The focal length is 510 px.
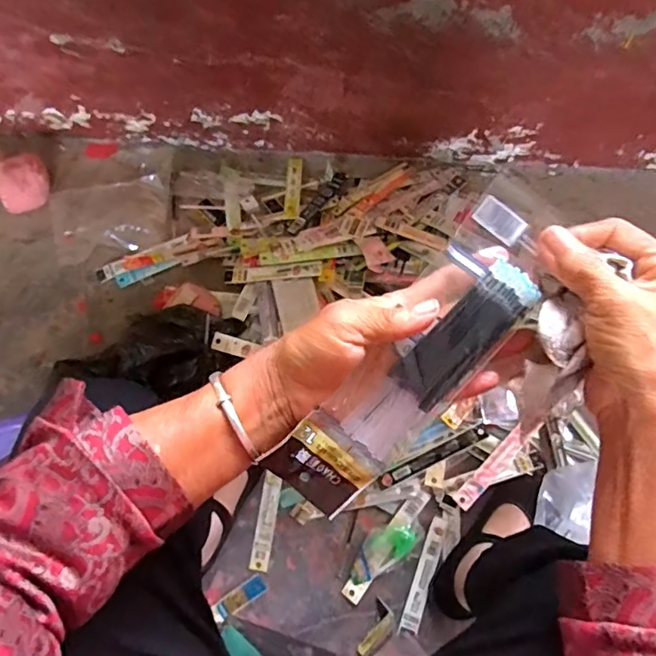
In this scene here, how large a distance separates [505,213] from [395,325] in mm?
91

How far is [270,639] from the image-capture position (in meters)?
0.61

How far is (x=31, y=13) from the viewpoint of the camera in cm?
73.0

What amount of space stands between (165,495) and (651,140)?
97.0cm

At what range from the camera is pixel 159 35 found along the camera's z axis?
0.75 metres

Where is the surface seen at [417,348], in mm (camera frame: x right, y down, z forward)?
(51, 12, 294)

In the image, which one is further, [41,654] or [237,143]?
[237,143]

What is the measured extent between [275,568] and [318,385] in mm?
528

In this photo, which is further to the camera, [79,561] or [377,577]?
[377,577]

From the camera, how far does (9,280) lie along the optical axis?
87.7 centimetres

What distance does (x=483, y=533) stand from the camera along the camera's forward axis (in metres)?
0.68

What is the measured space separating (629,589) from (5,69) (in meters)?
1.08

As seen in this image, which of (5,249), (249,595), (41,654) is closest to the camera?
(41,654)

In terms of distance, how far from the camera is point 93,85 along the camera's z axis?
854 mm

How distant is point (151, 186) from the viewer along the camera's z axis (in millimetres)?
943

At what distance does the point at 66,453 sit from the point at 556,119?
881mm

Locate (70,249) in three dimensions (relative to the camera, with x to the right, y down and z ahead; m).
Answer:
(-0.442, -0.136, 0.878)

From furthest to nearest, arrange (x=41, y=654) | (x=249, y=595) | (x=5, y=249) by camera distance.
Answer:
(x=5, y=249) → (x=249, y=595) → (x=41, y=654)

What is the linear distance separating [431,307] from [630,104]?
2.469 ft

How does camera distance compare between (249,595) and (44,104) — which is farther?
(44,104)

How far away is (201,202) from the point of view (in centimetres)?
93.5

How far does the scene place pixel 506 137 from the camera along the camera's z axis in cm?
88.9

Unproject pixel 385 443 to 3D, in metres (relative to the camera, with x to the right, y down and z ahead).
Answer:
(0.035, 0.069, 0.305)
